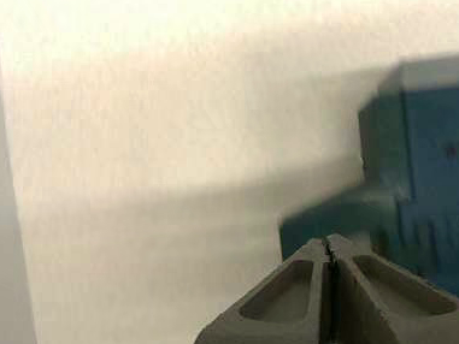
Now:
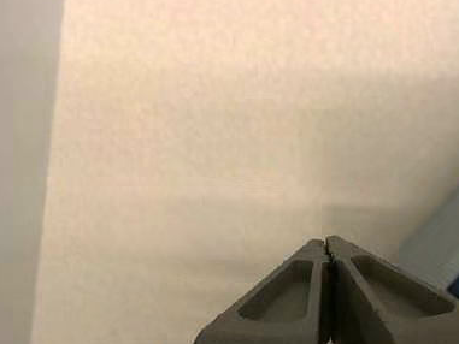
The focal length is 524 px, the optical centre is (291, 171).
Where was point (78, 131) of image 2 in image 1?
[50, 301]
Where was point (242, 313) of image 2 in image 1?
on the gripper
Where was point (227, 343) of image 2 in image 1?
on the gripper
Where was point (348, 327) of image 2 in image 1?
on the gripper
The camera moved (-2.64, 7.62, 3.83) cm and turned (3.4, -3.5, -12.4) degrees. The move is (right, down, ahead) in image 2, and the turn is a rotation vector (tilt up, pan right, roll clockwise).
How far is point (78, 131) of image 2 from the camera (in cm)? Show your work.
In image 1: (50, 301)
Lens distortion: small
Corrected for the turn = (50, 301) rotated by (-3.4, 3.5, 12.4) degrees = (60, 279)
Shift in y = 279 - 131 = 148 px
Pixels from centre = 279 - 171 = 108 px
Depth = (focal length * move down - pixels from centre * move ahead) / shift = (524 * 7.62 - 108 * 3.83) / 148 = (3992.88 - 413.64) / 148 = 3579.24 / 148 = 24.2 cm
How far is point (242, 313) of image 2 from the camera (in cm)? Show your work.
In image 1: it moves with the camera, so can't triangulate
Depth ~ 9.2 cm
